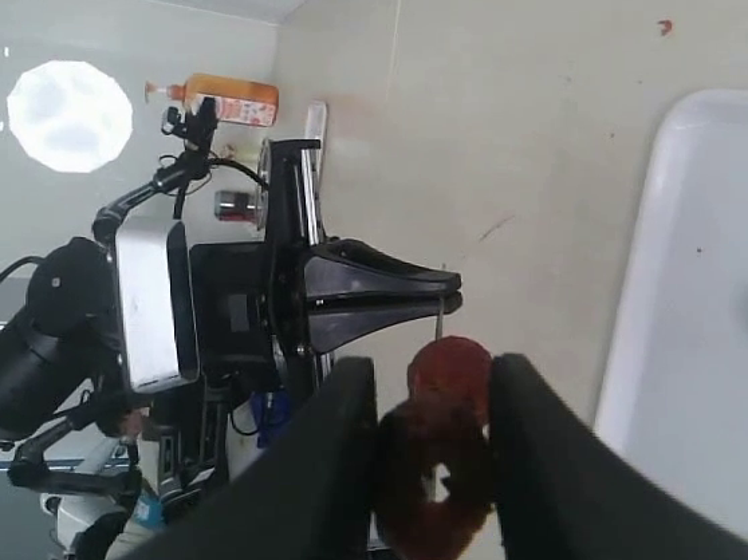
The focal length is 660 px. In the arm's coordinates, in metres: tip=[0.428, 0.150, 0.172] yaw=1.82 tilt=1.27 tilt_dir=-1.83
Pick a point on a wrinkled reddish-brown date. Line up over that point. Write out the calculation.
Wrinkled reddish-brown date: at (429, 489)
Where the gripper would land: (435, 405)
Offset right in the image ≈ 0.009 m
Offset up in the image ≈ -0.012 m
Image right, in the arm's axes = (cos(yaw), sin(yaw)) = (cos(1.82), sin(1.82)) = (-0.247, 0.969)
Image up, in the arm's axes = (-sin(yaw), cos(yaw)) = (-0.969, -0.247)
Move = offset right × image right + offset up × image up = 0.009 × (-0.247, 0.969) + (-0.012) × (-0.969, -0.247) = (0.009, 0.012) m
Target = tip + move = (0.428, 0.150) + (0.009, 0.012) = (0.437, 0.162) m
Length of the move = √(0.009² + 0.012²) = 0.015 m
Lined up before the move (within 0.02 m)? 0.015 < 0.02, so yes
